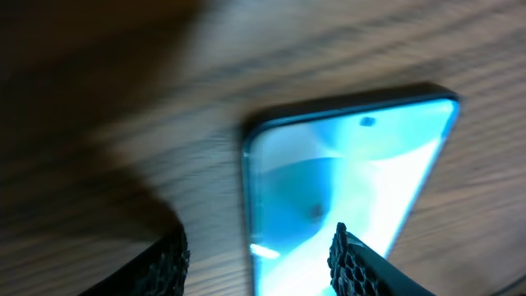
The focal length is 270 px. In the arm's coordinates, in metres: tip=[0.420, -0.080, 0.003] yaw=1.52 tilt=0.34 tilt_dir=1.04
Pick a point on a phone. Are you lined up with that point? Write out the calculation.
Phone: at (340, 152)
Going straight down, the gripper lands at: (257, 232)
Offset right in the picture ≈ 0.028 m
Offset up in the picture ≈ 0.031 m
Picture right, in the arm's axes = (cos(yaw), sin(yaw)) = (cos(1.52), sin(1.52)) = (0.051, 0.999)
Picture up, in the arm's axes = (-sin(yaw), cos(yaw)) = (-0.999, 0.051)
Move = offset right · picture right + offset up · picture up = 0.028 · (0.051, 0.999) + 0.031 · (-0.999, 0.051) = (-0.030, 0.030) m
Target = tip + move = (0.420, -0.080) + (-0.030, 0.030) = (0.390, -0.050) m
Distance to move = √((-0.030)² + 0.030²) = 0.042 m
Lined up (within 0.02 m)? 0.042 ≥ 0.02, so no
